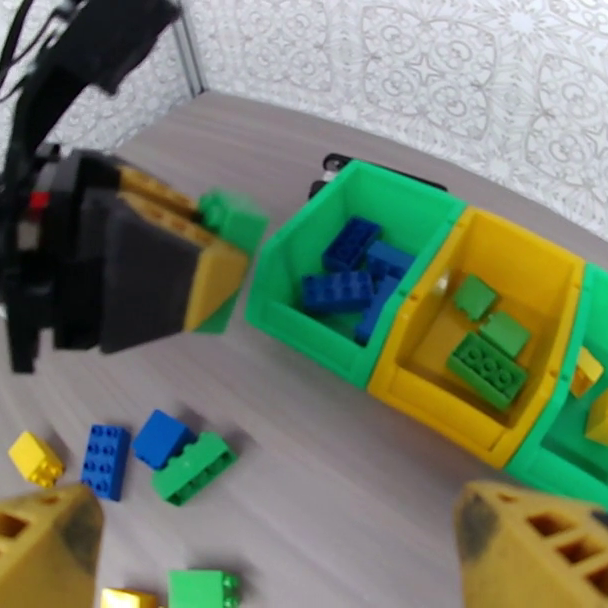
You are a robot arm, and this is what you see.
Coming at the small green lego at 501,330 from the side opposite the gripper: is that from the right or left in the image?
Answer:
right
Would moving the gripper right in the camera's view bring it closer to the small green lego at 501,330?
Answer:
yes
